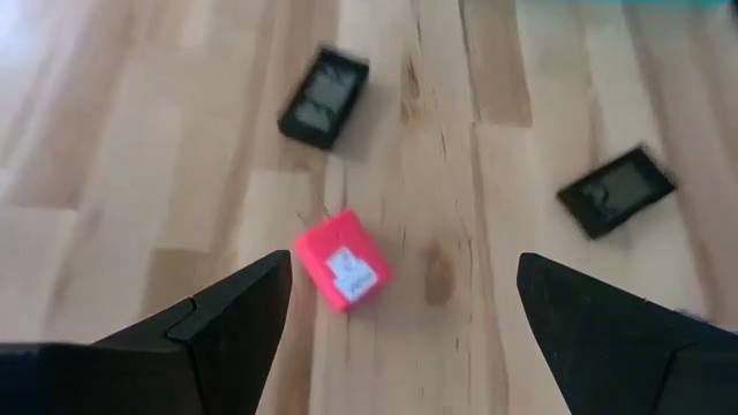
What's the z-distance of the pink cube near (344,259) from the camera?
17.0 centimeters

Estimate the camera's range to the spot at pixel (225,84).
23.3 centimeters

Next: depth of the spot at pixel (700,189) minus depth of the spot at pixel (51,338).
6.3 centimeters

